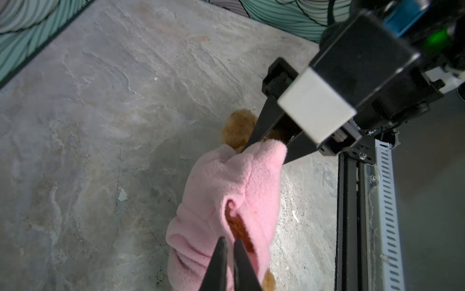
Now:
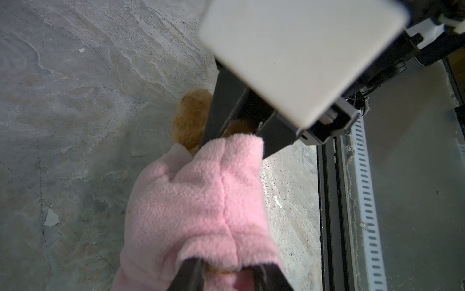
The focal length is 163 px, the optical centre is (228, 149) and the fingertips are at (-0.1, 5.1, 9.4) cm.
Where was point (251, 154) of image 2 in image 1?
[276, 153]
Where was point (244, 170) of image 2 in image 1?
[269, 162]
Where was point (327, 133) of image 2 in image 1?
[339, 149]
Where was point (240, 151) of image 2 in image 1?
[269, 150]
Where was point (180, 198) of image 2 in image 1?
[224, 171]
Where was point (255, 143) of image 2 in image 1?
[281, 147]
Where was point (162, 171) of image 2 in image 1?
[218, 155]
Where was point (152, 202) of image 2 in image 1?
[208, 172]
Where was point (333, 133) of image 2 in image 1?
[343, 148]
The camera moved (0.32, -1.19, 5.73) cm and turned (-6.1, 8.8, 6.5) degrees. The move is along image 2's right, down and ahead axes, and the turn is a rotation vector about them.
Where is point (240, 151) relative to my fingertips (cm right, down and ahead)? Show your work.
In image 1: (269, 150)
Lens distortion: small, but non-square pixels can throw off triangulation
Estimated depth ≈ 9.3 cm
Right of the camera = (x - centre x) · depth / focal length = (240 - 228) · 9.3 / 163 = 0.7 cm
Down from the camera = (y - centre y) · depth / focal length = (151 - 149) · 9.3 / 163 = 0.1 cm
Offset = (right, down, depth) - fingertips = (0.7, 0.1, 9.3) - (-0.1, 5.1, 9.4) = (0.8, -5.0, -0.1) cm
Between the fingers? no
